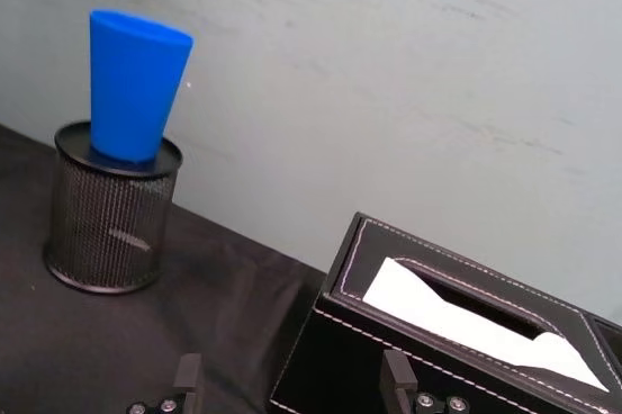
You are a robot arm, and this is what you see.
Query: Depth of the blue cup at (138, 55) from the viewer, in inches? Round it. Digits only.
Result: 10
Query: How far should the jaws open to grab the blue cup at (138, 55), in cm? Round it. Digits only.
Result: 5
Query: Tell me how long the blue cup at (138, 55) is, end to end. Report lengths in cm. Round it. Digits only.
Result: 9
